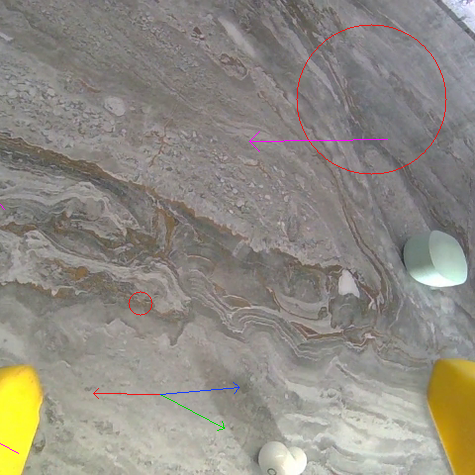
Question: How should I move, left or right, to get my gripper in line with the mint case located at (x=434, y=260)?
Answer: right

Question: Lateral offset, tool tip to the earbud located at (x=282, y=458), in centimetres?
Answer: right 2.4 centimeters

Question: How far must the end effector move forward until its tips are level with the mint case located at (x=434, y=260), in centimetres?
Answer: 18.5 centimeters

